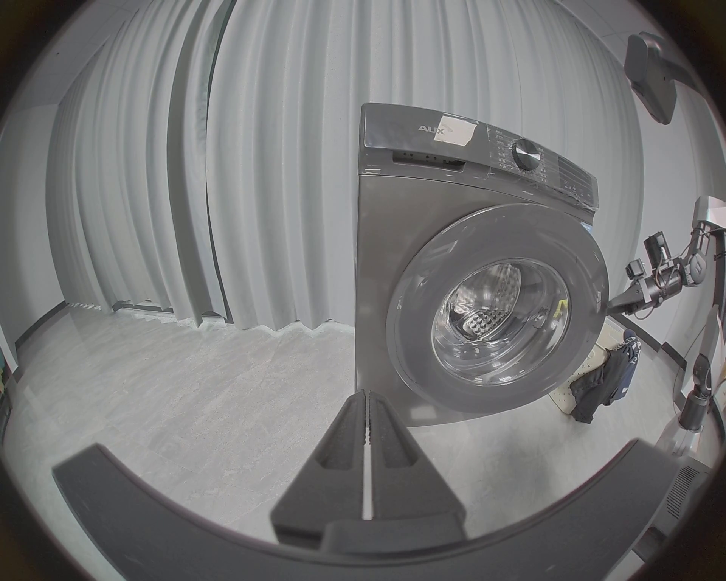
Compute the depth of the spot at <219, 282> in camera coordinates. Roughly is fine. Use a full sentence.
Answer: The spot at <219, 282> sits 95 cm from the camera.
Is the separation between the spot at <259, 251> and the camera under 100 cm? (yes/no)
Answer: Yes.
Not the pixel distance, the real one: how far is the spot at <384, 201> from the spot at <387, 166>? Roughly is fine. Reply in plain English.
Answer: Straight-line distance, the spot at <384, 201> to the spot at <387, 166>: 6 cm.
